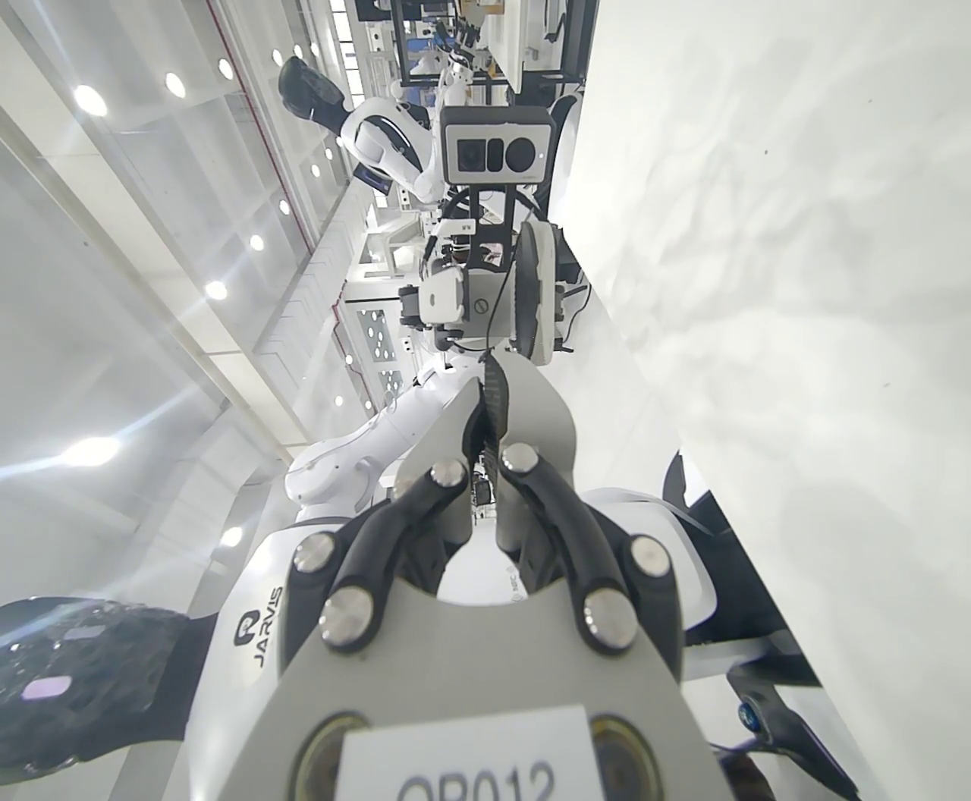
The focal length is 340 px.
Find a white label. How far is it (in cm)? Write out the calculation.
Pixel: (537, 755)
Endpoints: (341, 753), (593, 753)
Size in pixels = 593 - 341 = 252 px
Actual size ~ 3.2 cm
Distance from the camera = focal length * actual size / size in pixels = 340 * 3.2 / 252 = 4.3 cm
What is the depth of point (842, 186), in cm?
16.1
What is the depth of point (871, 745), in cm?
16.0
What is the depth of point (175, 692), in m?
0.409
